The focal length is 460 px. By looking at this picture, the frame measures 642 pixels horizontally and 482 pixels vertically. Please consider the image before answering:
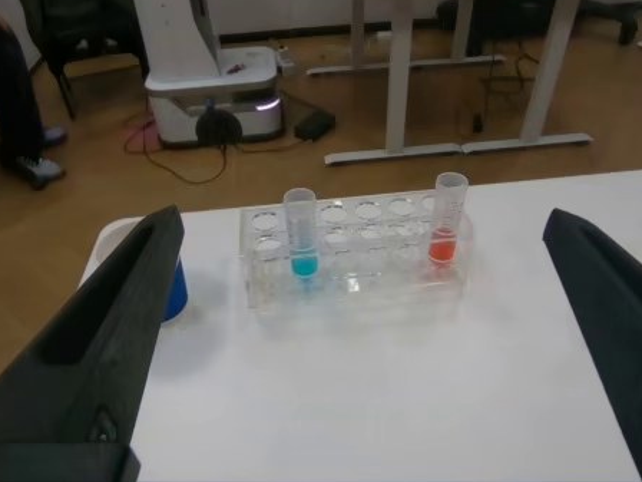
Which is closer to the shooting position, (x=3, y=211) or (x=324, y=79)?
(x=3, y=211)

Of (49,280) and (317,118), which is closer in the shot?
(49,280)

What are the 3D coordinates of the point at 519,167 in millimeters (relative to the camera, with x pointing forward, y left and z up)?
(1897, -822, 305)

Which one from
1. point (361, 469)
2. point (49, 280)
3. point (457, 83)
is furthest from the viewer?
point (457, 83)

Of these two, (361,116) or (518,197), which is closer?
(518,197)

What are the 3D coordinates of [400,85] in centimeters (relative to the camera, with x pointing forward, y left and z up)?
(176.2, -30.5, 59.4)

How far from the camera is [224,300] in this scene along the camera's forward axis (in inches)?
19.66

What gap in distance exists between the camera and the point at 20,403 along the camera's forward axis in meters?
0.077

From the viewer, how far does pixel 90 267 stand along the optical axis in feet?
1.775

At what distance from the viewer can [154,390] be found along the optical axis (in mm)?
424

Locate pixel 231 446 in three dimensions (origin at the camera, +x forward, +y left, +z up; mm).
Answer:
(383, 74, -170)

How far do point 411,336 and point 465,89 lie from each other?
230.7cm

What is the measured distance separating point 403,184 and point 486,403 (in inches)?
59.05

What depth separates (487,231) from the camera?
563mm

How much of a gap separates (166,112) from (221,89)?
267 millimetres

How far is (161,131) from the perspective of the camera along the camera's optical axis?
6.822 feet

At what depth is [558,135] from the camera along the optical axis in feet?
6.607

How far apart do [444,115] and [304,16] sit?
1548mm

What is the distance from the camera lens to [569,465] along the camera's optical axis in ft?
1.175

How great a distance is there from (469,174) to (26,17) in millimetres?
2270

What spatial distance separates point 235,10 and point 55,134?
158.0cm

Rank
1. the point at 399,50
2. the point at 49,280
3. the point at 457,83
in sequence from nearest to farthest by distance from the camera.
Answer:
the point at 49,280, the point at 399,50, the point at 457,83

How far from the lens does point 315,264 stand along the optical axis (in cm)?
47.6
